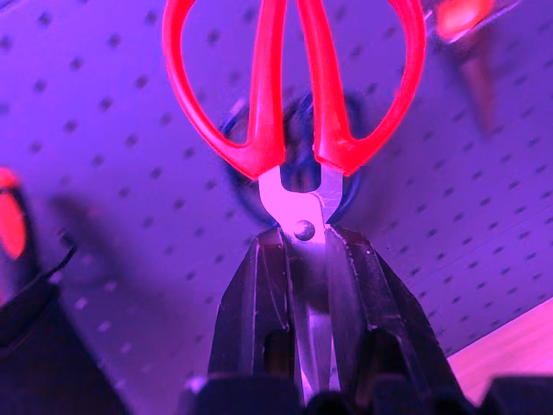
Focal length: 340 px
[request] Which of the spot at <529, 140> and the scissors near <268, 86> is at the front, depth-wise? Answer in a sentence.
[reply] Of the two, the spot at <529, 140> and the scissors near <268, 86>, the one nearest the camera is the scissors near <268, 86>.
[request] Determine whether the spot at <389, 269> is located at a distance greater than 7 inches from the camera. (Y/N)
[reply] N
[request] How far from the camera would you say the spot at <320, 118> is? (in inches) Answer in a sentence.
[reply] The spot at <320, 118> sits 3.8 inches from the camera.
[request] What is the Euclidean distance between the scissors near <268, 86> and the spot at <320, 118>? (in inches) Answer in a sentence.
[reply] The direct distance between the scissors near <268, 86> and the spot at <320, 118> works out to 0.7 inches.
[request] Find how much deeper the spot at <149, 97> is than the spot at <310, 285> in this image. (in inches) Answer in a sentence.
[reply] Relative to the spot at <310, 285>, the spot at <149, 97> is further back by 4.0 inches.
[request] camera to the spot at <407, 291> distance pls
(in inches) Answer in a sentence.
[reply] In camera coordinates, the spot at <407, 291> has a depth of 2.9 inches.
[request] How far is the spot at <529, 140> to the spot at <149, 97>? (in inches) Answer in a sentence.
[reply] The straight-line distance between the spot at <529, 140> and the spot at <149, 97> is 10.3 inches.
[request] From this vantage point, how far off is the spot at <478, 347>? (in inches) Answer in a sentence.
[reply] As far as I can tell, the spot at <478, 347> is 11.9 inches from the camera.
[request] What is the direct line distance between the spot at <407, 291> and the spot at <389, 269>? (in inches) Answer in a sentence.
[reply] The distance of the spot at <407, 291> from the spot at <389, 269> is about 0.3 inches.
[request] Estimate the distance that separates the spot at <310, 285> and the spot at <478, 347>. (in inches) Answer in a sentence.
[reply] The distance from the spot at <310, 285> to the spot at <478, 347> is 11.2 inches.
